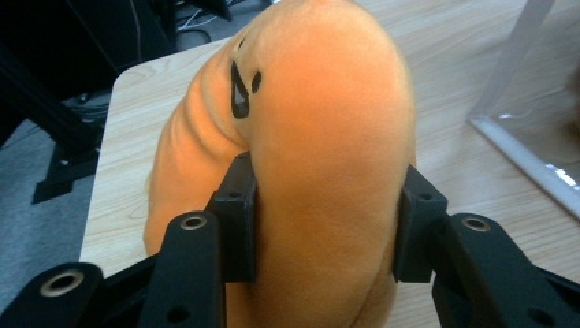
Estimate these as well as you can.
<question>i need the depth for the spot at pixel (103,149)
Measure in cm. Just the number.</question>
<answer>25.6</answer>
<question>Please report the distance between the lens and the spot at pixel (405,228). Measure in cm. Just the number.</question>
<answer>7.9</answer>
<question>Next, the distance between the spot at pixel (338,248) and the spot at pixel (361,226). Measure in cm. Just the number.</question>
<answer>0.8</answer>
<question>I need to know: is the spot at pixel (338,248) over 20 cm from the camera?</question>
<answer>no</answer>
<question>In this image, is the orange plush seen at (322,137) over 10 cm away from the camera?</question>
<answer>no</answer>
<question>Camera distance of the spot at pixel (513,108) in cm? Just the number.</question>
<answer>20.4</answer>
